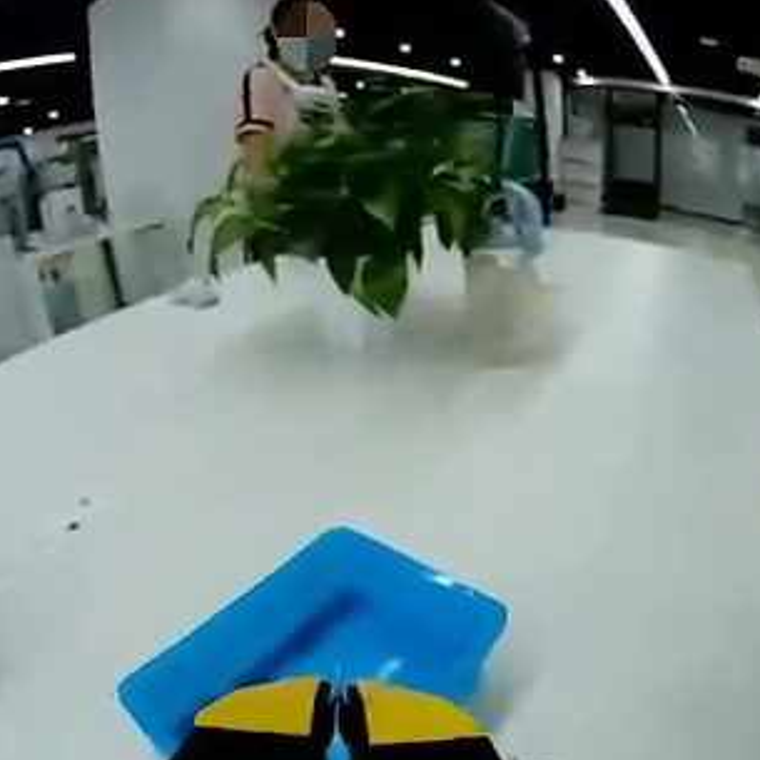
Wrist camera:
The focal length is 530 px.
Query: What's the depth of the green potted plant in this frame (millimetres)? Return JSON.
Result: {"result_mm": 523}
